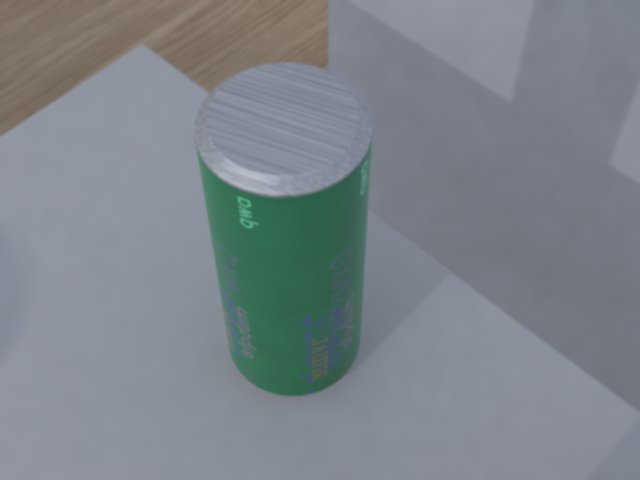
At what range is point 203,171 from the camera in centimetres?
28.6

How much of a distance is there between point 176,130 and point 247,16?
1372 mm

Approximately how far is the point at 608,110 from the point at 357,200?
0.26 meters

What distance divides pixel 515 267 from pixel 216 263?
36.6cm

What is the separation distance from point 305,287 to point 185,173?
0.15 meters

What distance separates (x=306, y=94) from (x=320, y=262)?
5.3 centimetres

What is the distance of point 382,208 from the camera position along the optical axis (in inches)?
28.96

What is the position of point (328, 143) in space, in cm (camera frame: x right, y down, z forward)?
(0.2, -2.8, 27.8)

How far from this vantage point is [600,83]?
49.6 cm

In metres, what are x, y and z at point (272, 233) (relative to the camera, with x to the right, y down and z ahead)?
(-0.014, -0.002, 0.287)

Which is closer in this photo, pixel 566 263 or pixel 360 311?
pixel 360 311

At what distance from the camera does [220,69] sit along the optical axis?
1.70 meters

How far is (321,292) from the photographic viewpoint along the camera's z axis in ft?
1.04

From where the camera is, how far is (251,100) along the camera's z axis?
0.29 metres

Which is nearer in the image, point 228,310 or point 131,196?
point 228,310

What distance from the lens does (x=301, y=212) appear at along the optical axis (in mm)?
279

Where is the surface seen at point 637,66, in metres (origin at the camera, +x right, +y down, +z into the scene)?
(0.155, -0.085, 0.472)

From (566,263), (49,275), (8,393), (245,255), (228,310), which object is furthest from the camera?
(566,263)

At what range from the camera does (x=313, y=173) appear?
0.893ft

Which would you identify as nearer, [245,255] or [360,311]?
[245,255]

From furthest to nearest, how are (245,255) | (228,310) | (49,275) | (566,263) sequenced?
(566,263) → (49,275) → (228,310) → (245,255)

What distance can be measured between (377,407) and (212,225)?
0.11 m

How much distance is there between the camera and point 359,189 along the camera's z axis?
290 mm
